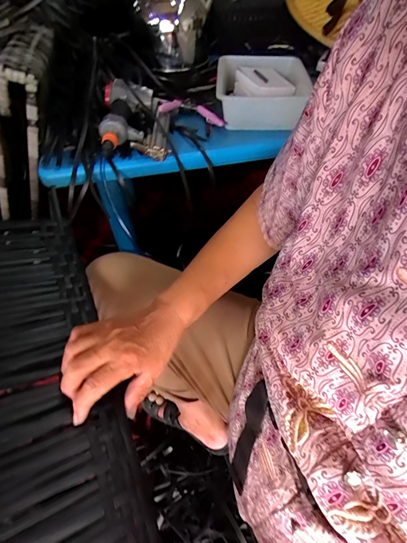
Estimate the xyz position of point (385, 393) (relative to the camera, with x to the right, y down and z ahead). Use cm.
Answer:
(10.6, 7.2, 17.8)

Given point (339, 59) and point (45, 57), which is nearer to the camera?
point (339, 59)

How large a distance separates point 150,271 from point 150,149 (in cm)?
25.3

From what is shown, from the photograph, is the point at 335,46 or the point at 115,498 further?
the point at 115,498

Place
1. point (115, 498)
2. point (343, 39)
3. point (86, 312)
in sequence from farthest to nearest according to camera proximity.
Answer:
point (86, 312), point (115, 498), point (343, 39)

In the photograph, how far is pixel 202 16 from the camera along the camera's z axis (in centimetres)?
78.3

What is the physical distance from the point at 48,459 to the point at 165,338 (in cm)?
16.0

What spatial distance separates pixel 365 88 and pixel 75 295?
0.40 m

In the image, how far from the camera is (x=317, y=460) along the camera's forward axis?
0.21m

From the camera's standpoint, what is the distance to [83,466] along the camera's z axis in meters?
0.30

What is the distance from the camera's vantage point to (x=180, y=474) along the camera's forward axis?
0.67 m

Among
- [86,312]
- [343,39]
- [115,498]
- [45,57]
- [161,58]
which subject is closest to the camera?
[343,39]

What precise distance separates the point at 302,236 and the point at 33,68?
566 mm

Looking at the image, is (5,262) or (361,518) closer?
(361,518)

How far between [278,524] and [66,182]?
0.65 meters

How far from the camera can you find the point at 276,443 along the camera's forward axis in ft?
0.92

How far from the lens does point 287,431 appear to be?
9.04 inches

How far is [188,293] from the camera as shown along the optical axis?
387 millimetres

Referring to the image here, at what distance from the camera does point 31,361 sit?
0.35 m

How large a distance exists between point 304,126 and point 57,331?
1.206 feet

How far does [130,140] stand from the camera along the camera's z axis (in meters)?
0.61

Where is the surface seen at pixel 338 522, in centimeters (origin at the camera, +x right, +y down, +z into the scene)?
(8.6, 16.0, 19.4)

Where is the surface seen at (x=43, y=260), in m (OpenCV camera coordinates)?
(-0.245, -0.016, 0.466)
